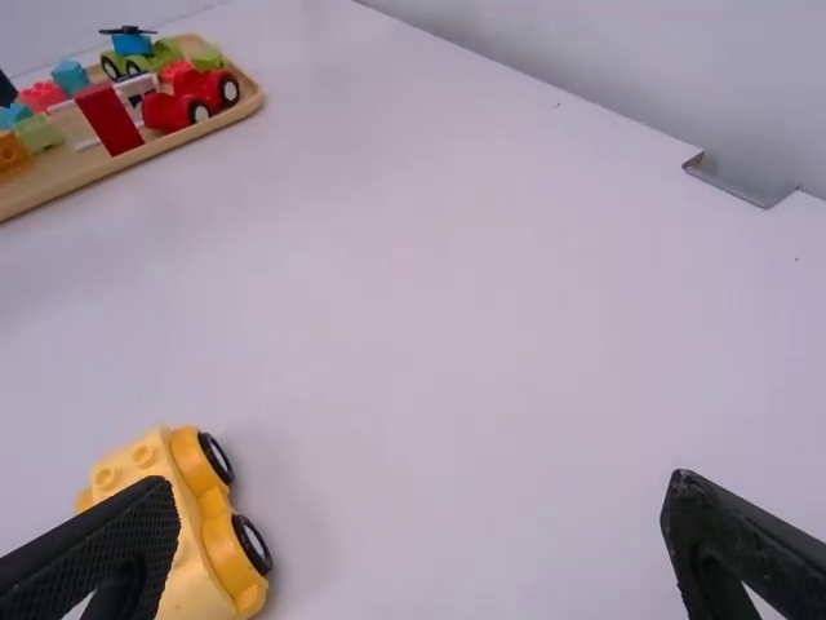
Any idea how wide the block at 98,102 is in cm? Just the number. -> 3.1
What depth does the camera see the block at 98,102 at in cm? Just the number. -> 41.9
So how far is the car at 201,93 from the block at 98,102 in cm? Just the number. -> 9.1
